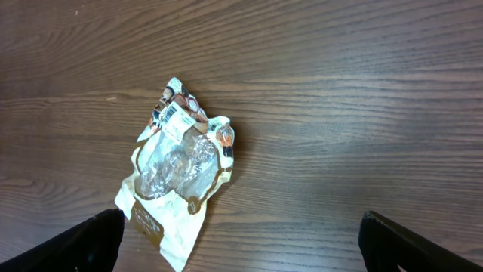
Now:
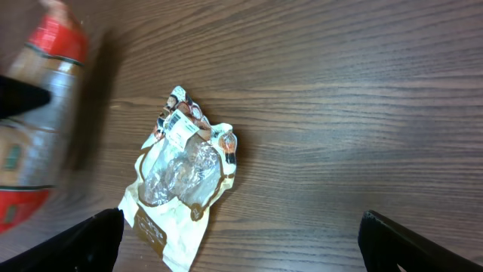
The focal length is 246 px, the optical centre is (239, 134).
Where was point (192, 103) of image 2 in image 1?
[189, 96]
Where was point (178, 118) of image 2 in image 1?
[174, 110]
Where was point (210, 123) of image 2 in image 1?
[207, 116]
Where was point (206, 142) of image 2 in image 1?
[203, 135]
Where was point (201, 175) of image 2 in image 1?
[198, 168]
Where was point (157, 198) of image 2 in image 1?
[154, 191]
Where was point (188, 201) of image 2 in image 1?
[185, 194]
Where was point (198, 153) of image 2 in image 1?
[195, 146]
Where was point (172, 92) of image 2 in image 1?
[168, 84]
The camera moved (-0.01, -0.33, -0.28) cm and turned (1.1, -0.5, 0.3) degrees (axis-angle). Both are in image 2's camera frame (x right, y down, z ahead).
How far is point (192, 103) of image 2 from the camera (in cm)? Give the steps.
In image 1: (189, 96)
Lens distortion: small
Without the rotation = (189, 96) rotated by (-1.1, 0.5, -0.3) degrees = (191, 101)
Parallax in y = 101 - 103 = -2 px, too small to triangulate
Depth by eye ≈ 32.1 cm
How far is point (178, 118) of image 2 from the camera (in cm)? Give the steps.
In image 1: (174, 110)
Lens distortion: small
Without the rotation = (174, 110) rotated by (-1.1, 0.5, -0.3) degrees = (176, 115)
Parallax in y = 115 - 118 = -3 px, too small to triangulate
Depth by eye ≈ 31.1 cm
